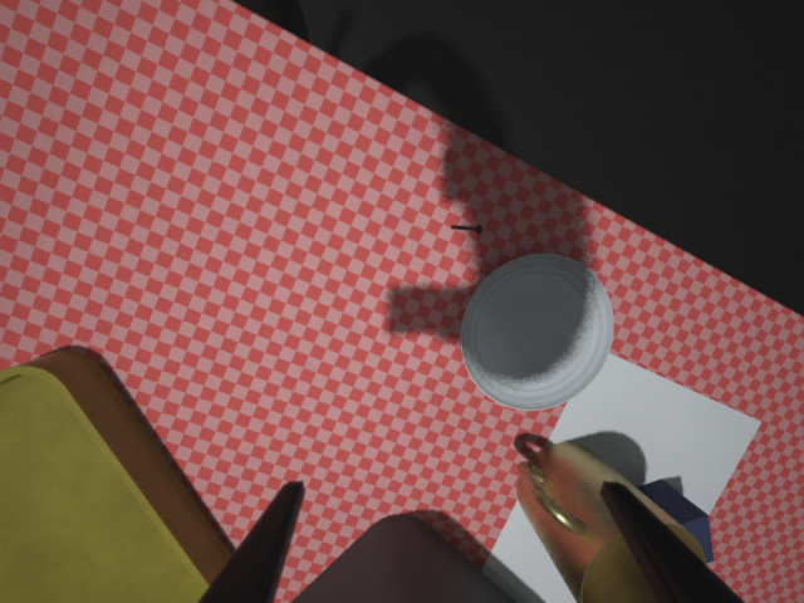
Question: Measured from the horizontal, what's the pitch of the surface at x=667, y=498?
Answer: about 90 deg

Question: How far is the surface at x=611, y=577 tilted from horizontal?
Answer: about 89 deg

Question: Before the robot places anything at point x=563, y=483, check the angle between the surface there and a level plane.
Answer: about 89 deg

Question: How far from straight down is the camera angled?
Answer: about 11 deg

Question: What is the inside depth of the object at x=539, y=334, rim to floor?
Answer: about 8 mm

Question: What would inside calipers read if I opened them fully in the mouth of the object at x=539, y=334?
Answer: about 132 mm

